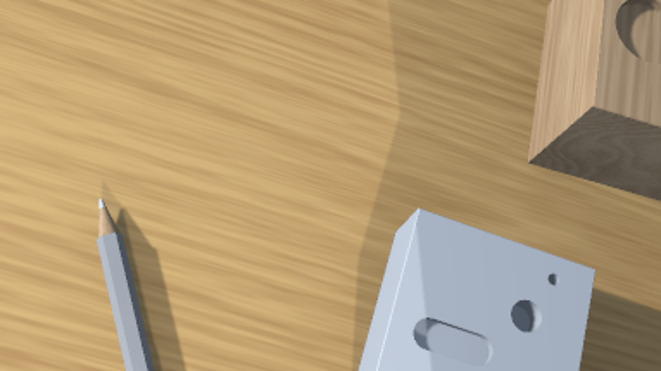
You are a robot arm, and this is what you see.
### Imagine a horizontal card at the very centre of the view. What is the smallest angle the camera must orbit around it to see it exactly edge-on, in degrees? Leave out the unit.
67

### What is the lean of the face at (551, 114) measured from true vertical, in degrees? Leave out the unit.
0

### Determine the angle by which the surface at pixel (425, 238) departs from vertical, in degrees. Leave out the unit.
90

